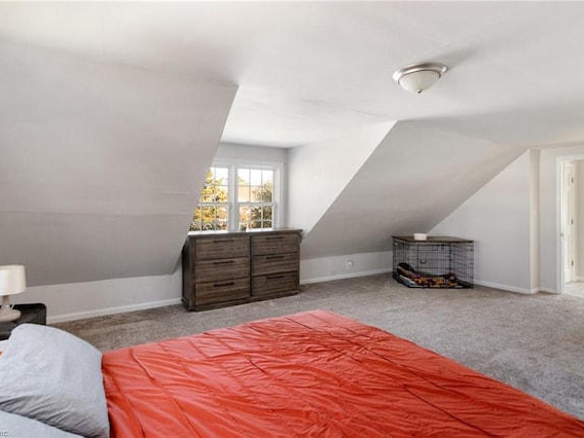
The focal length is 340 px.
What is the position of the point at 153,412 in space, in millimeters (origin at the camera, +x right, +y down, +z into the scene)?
(-532, 747, 1312)

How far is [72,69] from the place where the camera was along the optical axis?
2.20m

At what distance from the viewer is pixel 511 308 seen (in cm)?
436

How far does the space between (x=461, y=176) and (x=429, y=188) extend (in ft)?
1.70

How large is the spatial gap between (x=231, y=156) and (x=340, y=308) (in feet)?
9.02

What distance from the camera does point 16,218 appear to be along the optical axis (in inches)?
122

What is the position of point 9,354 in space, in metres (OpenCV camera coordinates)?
(-1.05, 0.51, 1.29)

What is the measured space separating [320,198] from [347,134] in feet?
3.55

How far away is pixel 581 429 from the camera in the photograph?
3.91 ft

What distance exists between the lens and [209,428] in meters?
1.22

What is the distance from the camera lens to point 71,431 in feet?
3.68

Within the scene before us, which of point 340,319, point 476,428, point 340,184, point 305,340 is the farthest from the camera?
point 340,184

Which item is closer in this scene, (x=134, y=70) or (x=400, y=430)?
(x=400, y=430)

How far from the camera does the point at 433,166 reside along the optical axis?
186 inches

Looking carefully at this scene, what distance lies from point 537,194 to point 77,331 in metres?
6.54

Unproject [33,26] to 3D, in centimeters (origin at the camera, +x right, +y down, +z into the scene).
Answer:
(-136, -101, 181)

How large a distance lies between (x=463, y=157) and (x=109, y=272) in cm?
496

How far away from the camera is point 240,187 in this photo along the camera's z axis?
17.7 ft

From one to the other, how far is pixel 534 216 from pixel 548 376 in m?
3.31

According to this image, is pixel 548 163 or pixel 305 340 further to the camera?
pixel 548 163

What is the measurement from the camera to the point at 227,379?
5.15 feet

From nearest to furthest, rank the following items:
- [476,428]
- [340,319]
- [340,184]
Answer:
[476,428] → [340,319] → [340,184]

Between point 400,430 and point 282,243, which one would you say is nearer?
point 400,430
